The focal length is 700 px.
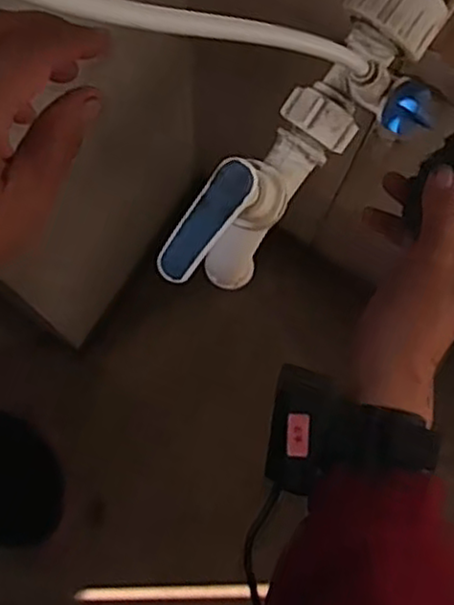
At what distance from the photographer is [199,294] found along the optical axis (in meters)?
0.832

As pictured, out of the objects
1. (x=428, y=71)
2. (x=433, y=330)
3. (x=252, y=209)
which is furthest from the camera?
(x=428, y=71)

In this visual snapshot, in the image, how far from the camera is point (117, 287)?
0.805 metres

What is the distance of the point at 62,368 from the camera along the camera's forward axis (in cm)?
80.0

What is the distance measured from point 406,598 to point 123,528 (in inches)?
18.66

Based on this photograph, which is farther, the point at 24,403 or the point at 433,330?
the point at 24,403

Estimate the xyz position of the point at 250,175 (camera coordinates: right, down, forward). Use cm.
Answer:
(0.9, -4.9, 26.6)

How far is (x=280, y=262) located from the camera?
825 millimetres

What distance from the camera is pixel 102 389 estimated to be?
811 mm

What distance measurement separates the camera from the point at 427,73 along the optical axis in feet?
1.483

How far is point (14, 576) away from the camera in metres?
0.750

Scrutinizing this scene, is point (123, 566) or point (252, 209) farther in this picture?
point (123, 566)

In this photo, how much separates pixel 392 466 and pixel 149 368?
1.549ft

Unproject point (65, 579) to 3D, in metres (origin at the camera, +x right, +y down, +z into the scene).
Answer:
(-0.173, 0.295, 0.766)

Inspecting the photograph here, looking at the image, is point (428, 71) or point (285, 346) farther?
point (285, 346)

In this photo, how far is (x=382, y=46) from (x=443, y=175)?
14.0 cm

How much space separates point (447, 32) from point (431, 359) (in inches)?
7.74

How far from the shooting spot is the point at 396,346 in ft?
1.364

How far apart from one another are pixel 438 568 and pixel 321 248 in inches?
18.35

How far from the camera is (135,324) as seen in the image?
32.37 inches

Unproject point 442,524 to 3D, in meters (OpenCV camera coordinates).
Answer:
(0.122, 0.125, 0.405)

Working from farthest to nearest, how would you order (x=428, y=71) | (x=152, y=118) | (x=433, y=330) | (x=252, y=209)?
(x=152, y=118) → (x=428, y=71) → (x=433, y=330) → (x=252, y=209)
